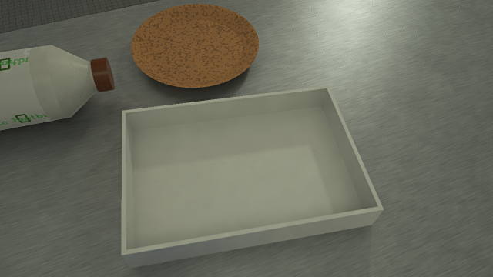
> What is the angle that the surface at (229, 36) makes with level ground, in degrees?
0°
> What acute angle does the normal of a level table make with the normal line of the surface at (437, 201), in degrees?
0°
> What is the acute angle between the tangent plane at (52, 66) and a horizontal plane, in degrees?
41°
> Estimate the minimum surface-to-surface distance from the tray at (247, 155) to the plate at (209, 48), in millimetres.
32 mm
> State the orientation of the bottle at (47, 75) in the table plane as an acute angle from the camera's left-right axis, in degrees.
16°
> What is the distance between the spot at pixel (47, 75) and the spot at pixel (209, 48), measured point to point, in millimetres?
169 mm
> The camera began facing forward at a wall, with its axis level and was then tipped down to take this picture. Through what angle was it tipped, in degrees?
54°
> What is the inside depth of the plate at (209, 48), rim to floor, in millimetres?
9 mm
